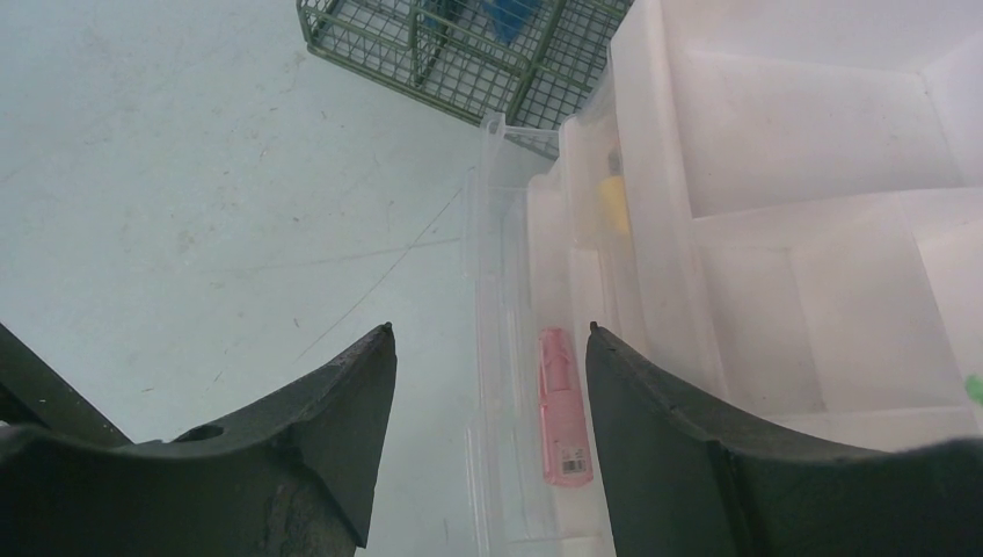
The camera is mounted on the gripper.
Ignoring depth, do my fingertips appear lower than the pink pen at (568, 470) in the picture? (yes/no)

No

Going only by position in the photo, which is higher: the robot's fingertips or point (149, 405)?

The robot's fingertips

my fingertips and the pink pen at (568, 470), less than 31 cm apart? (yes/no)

Yes

